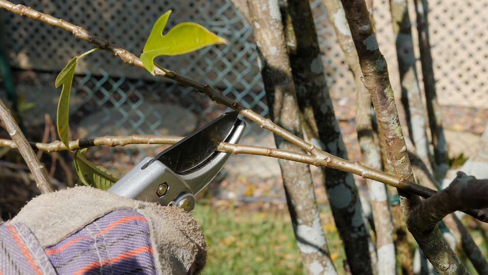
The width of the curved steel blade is 2 centimetres.
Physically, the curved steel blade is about 6 centimetres in length.
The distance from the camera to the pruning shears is 40 centimetres.
